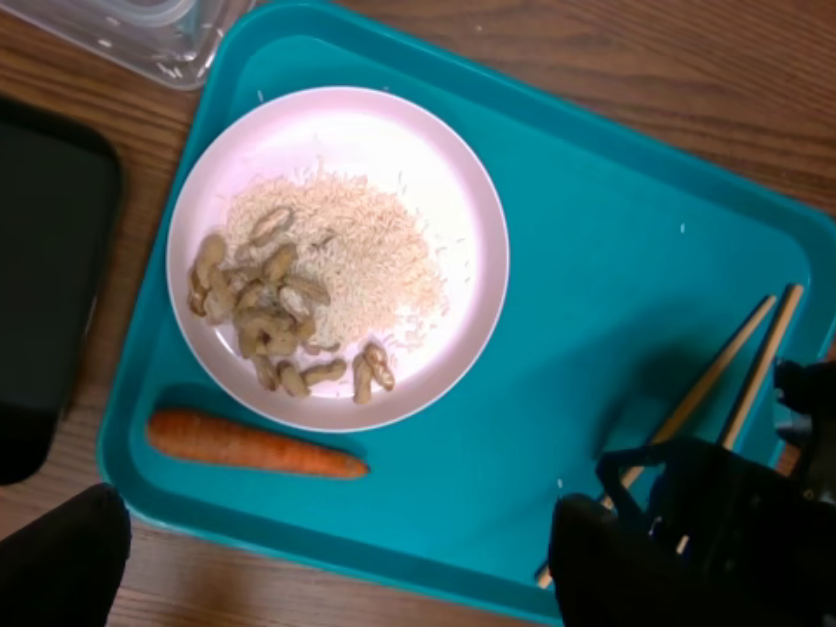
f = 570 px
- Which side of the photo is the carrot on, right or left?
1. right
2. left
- 2. left
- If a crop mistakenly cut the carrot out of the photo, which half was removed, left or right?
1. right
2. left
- 2. left
